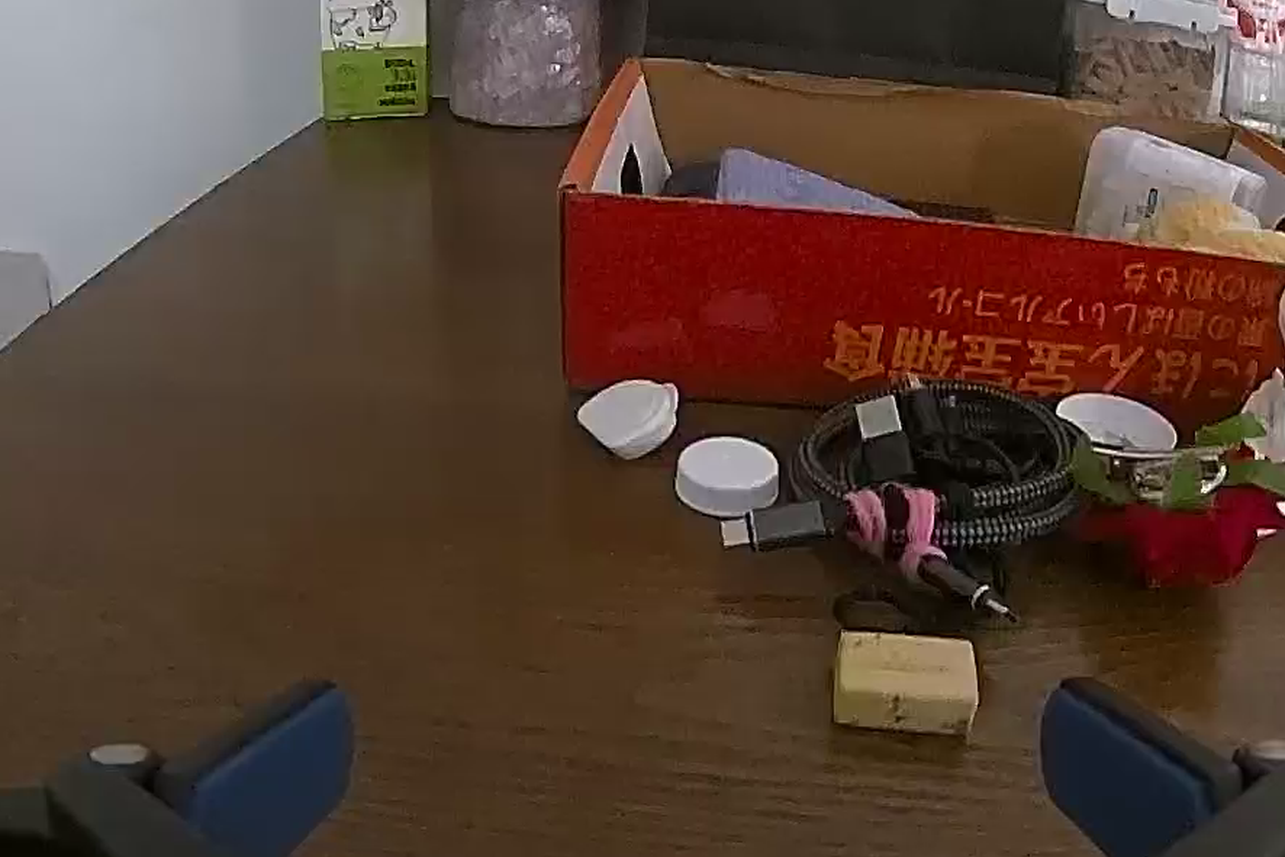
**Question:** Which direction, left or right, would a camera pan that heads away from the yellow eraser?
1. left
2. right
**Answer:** 1.

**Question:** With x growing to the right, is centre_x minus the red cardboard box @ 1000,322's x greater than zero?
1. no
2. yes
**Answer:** 1.

